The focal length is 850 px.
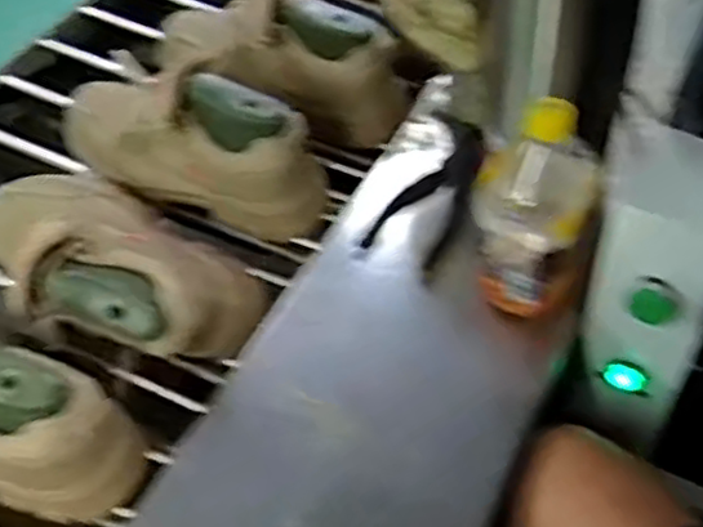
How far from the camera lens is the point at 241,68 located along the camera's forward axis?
2.993 ft

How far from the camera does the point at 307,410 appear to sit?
0.697 meters

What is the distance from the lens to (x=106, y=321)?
2.351 feet

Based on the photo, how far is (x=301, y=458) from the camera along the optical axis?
2.224ft

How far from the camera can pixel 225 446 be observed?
685 millimetres

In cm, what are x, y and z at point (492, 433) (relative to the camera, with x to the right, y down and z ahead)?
(11.5, 13.8, 68.2)

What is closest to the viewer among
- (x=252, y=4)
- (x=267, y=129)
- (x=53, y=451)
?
(x=53, y=451)

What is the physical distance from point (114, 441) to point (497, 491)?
0.291 m

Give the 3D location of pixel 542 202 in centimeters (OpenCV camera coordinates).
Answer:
(15.3, -4.8, 66.2)

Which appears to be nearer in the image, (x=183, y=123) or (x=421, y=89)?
(x=183, y=123)

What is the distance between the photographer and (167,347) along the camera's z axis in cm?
71.1

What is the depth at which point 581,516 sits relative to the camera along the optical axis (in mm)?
623

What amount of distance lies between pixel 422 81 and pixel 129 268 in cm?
38.2

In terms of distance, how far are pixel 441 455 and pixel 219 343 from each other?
0.749 feet

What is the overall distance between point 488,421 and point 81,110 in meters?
0.518

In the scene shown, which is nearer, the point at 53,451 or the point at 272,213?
the point at 53,451

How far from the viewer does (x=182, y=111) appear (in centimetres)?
81.4

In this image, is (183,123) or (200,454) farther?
(183,123)

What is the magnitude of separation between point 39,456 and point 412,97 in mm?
521

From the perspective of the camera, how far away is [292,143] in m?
0.806

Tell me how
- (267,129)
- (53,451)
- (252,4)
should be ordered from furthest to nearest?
1. (252,4)
2. (267,129)
3. (53,451)

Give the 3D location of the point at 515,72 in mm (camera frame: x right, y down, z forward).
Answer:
(138, -160, 696)

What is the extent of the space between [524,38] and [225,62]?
1.205 ft
